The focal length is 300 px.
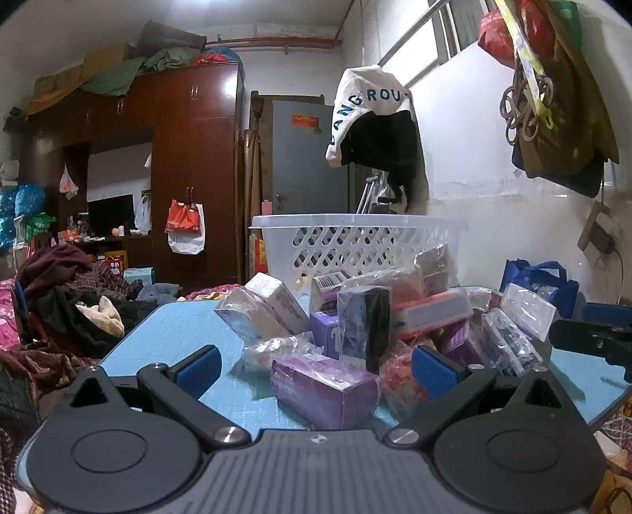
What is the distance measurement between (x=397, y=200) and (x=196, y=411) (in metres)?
1.61

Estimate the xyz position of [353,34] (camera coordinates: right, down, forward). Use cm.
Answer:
(37.0, -241.5, 210.7)

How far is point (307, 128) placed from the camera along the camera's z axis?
2639 mm

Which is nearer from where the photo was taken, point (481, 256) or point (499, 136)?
point (499, 136)

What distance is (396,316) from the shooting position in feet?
0.69

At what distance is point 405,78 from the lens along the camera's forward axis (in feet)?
4.62

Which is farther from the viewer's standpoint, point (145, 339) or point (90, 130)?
point (90, 130)

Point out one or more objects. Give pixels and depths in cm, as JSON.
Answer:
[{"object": "black box", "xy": [365, 326], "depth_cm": 20.7}, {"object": "purple box", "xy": [324, 390], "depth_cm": 16.8}, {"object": "counter", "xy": [170, 328], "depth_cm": 34.0}, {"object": "white lattice basket", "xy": [356, 241], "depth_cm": 33.7}]

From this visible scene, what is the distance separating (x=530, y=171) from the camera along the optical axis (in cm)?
51.6

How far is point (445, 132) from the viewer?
1.15m

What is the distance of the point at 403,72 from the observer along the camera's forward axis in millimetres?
1405

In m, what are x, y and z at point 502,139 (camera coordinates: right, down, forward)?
(0.662, -0.501, 0.800)

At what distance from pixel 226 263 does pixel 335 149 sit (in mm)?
1531

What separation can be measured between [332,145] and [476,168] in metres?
0.71

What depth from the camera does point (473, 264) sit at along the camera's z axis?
1062 millimetres

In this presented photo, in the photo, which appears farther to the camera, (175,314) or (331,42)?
(331,42)

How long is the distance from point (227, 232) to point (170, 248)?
21.66 inches

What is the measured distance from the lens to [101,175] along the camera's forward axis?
248.2 cm
